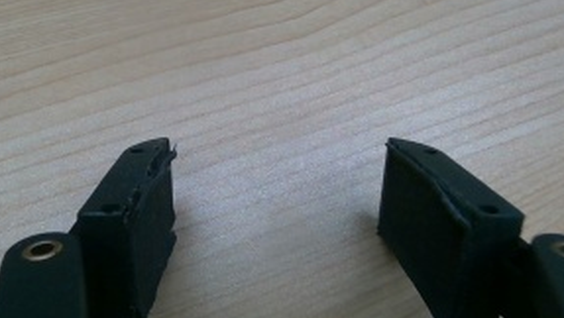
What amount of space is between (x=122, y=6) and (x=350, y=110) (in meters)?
0.087

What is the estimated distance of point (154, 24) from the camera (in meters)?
0.141

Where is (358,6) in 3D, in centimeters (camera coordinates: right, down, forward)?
(2.7, -5.4, 15.3)

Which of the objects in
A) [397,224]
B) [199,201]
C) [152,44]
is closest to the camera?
[397,224]

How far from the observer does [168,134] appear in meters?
0.121

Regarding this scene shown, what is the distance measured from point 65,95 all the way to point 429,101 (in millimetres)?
111

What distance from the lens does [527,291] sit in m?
0.068

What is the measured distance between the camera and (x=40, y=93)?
0.406 ft

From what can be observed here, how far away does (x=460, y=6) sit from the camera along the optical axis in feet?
0.513

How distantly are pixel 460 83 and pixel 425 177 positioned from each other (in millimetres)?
70

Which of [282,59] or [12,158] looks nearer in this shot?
[12,158]

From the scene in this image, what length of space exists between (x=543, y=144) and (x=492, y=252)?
0.075 m

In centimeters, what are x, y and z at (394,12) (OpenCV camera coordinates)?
(3.9, -5.1, 15.3)

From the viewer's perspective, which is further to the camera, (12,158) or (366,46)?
(366,46)

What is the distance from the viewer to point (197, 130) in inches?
4.82

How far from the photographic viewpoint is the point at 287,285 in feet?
0.341

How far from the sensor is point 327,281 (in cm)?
10.5

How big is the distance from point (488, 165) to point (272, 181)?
0.199ft

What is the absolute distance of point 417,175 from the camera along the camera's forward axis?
8.4 cm

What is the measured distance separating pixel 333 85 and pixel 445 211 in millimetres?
68

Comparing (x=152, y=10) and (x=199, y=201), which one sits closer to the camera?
(x=199, y=201)

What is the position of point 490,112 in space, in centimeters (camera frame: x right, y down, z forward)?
(6.2, -1.4, 13.5)

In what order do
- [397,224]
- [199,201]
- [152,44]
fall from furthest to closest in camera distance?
[152,44] > [199,201] > [397,224]
